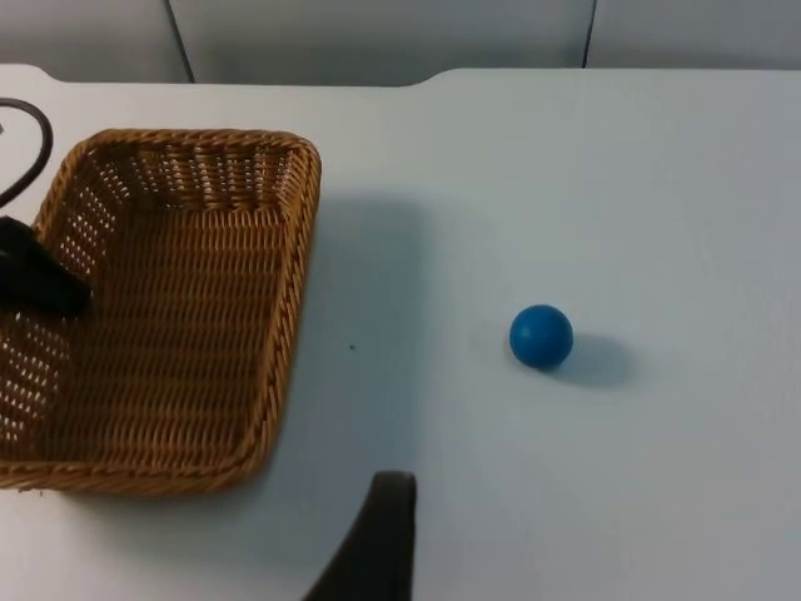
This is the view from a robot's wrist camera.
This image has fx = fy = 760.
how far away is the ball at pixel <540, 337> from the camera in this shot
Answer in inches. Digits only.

19.7

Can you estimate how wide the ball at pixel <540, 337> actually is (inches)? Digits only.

1.7

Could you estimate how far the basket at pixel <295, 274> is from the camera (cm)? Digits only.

50.3

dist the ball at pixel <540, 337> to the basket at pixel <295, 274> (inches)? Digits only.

6.5

